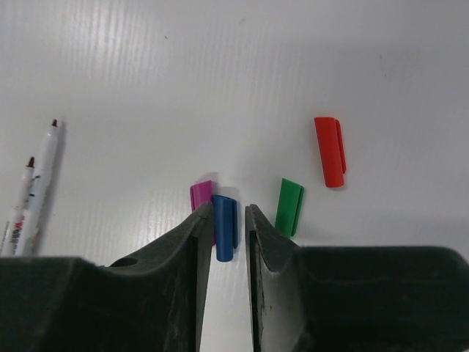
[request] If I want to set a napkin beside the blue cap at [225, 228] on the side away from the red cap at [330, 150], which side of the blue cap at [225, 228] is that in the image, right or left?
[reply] left
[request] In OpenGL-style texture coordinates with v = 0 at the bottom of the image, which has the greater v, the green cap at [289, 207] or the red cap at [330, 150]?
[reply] the red cap
